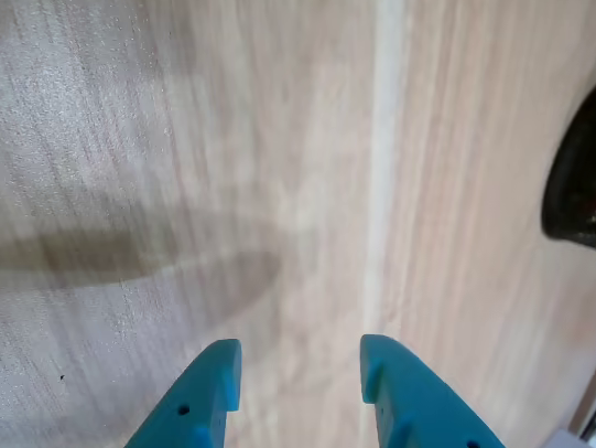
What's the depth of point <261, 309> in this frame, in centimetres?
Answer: Maybe 17.0 cm.
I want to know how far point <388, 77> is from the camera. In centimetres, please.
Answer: Its depth is about 17.2 cm.
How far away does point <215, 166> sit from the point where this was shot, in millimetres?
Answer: About 136 mm.
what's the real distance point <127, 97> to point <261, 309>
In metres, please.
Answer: About 0.101 m, straight-line.
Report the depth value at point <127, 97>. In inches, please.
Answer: It's about 4.4 in away.
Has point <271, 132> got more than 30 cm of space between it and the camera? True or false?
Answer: false
